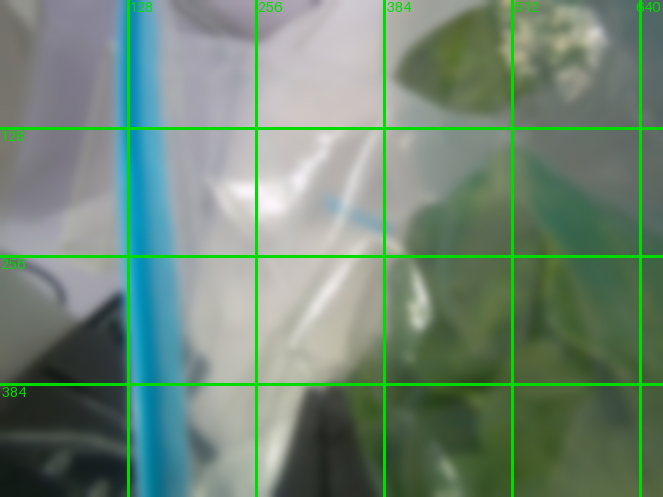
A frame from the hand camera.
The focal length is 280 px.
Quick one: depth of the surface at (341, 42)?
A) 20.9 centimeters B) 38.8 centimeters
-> B
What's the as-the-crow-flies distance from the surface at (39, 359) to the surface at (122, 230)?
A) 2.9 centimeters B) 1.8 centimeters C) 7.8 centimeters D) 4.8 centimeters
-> C
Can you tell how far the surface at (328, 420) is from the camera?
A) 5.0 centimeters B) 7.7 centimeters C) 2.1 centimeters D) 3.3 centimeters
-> B
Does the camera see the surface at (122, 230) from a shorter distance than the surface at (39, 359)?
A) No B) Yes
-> B
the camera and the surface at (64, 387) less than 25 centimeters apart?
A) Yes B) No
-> A
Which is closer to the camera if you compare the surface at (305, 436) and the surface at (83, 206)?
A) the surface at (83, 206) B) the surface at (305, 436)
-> B
